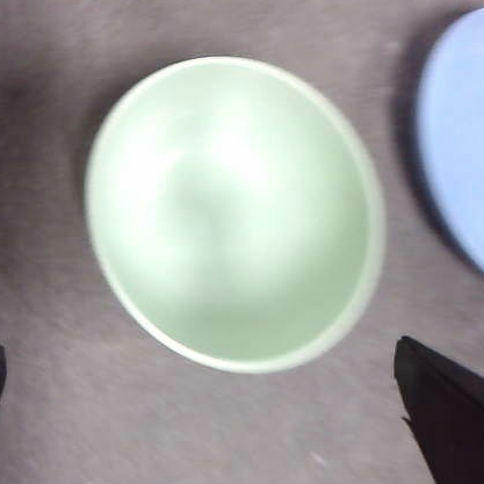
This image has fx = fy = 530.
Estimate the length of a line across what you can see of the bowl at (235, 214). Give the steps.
Physical size ≈ 14.1 cm
Edges: (235, 57), (235, 371)
Size in pixels = 371 − 57 = 314 px
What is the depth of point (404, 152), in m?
0.331
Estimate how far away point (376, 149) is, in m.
0.325
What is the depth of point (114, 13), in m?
0.288
